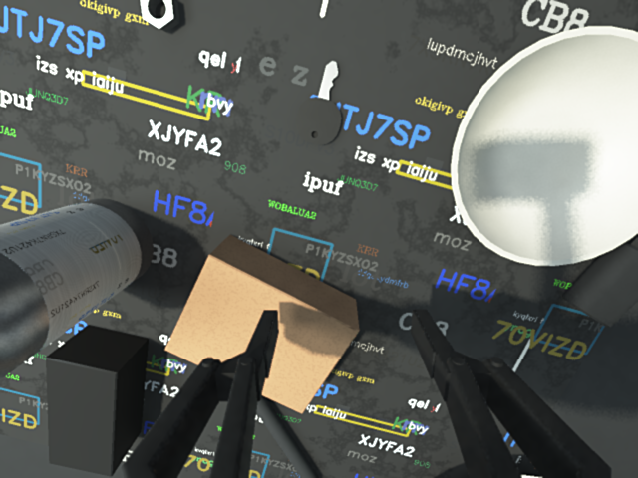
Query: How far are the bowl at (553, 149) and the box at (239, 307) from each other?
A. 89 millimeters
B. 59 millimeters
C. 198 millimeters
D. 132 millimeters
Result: C
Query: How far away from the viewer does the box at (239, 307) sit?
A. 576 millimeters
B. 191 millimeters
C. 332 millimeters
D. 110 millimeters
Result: B
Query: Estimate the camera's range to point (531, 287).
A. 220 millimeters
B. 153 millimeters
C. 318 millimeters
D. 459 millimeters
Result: A
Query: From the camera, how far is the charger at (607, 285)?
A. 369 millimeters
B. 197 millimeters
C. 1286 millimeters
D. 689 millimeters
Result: B
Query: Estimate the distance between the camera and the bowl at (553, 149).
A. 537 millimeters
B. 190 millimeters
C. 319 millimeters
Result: B
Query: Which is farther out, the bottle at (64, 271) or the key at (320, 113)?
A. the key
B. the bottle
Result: A
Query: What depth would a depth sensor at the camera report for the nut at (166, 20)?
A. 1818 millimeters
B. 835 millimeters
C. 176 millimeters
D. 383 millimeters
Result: C
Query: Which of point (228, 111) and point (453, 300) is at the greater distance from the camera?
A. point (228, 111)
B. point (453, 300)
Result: B
